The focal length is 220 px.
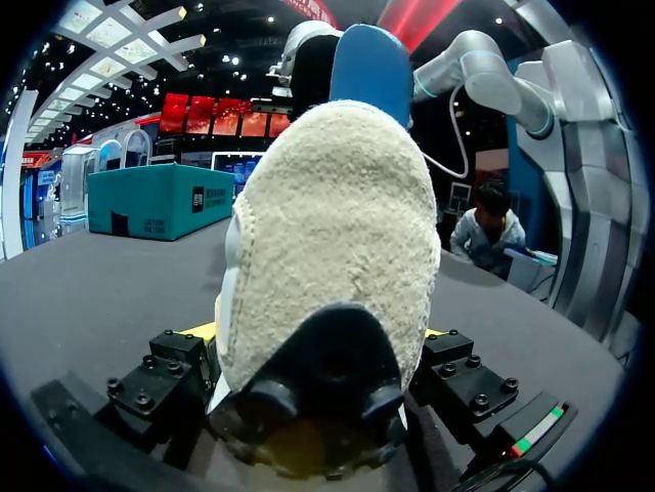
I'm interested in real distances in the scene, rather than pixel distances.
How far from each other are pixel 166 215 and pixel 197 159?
5.251 meters

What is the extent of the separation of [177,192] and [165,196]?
0.025m

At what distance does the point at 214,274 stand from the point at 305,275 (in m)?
0.219

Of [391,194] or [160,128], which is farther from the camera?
[160,128]

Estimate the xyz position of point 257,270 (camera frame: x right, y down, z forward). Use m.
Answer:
(-0.015, 0.006, 0.048)

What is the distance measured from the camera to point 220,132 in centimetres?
427.5

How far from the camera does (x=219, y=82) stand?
3810mm

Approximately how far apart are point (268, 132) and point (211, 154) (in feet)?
4.820

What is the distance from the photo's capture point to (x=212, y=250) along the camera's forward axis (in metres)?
0.310

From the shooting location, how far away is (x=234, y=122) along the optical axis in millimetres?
4276

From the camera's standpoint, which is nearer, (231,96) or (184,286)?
(184,286)

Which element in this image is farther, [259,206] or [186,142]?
[186,142]

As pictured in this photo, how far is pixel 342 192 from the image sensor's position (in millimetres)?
50

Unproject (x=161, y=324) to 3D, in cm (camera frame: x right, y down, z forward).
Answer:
(-12.1, 6.0, 12.4)

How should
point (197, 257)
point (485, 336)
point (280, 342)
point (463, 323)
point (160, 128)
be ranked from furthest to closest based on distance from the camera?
point (160, 128) → point (197, 257) → point (463, 323) → point (485, 336) → point (280, 342)

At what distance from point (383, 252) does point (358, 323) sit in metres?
0.017

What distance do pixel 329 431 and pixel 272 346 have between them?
2.6cm

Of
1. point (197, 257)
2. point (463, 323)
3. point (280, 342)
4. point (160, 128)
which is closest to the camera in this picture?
point (280, 342)

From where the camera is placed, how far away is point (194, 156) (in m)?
4.294

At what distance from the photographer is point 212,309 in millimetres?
162

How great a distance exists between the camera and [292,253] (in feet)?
0.160

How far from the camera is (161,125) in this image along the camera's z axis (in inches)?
150.72

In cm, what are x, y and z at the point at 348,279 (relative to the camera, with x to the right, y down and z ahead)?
(0.6, 0.8, 4.8)
